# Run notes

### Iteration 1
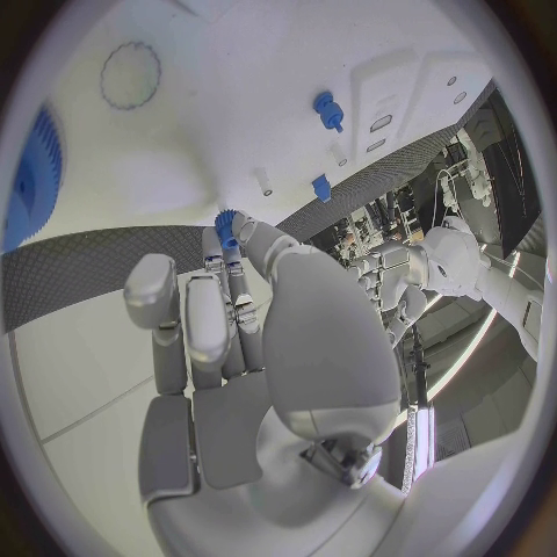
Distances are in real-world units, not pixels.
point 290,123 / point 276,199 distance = 103 mm
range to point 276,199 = 187 mm

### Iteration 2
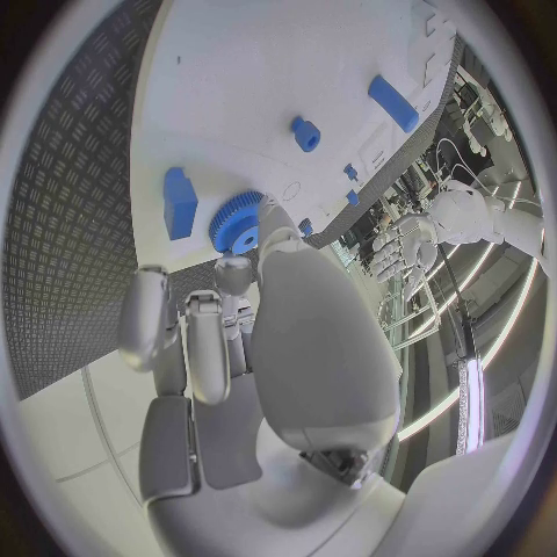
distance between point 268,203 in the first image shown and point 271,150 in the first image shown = 86 mm
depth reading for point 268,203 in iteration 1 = 188 mm
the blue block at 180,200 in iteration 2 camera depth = 60 mm
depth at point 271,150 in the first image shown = 102 mm
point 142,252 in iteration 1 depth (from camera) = 136 mm
